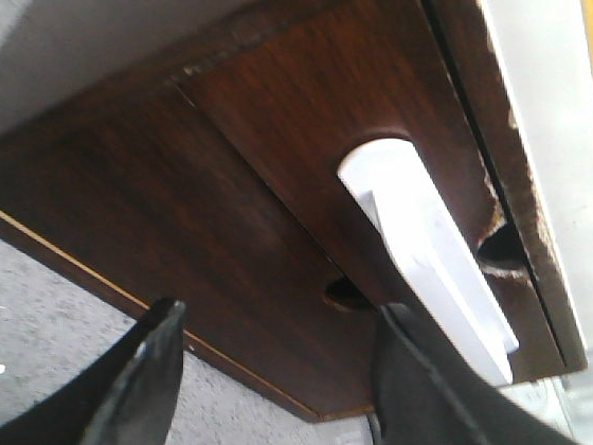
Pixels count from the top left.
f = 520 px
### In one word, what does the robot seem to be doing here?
Reaching

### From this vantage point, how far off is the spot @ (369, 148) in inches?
roughly 7.3 inches

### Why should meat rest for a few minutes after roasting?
Resting helps the meat keep its juices when it is cut.

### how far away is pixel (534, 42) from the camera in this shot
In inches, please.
roughly 6.4 inches

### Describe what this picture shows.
Two dark, blurry gripper fingers reach toward a dark brown wooden object with round holes and a white, round-ended strip on it, above a grey speckled surface.

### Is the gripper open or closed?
It is open.

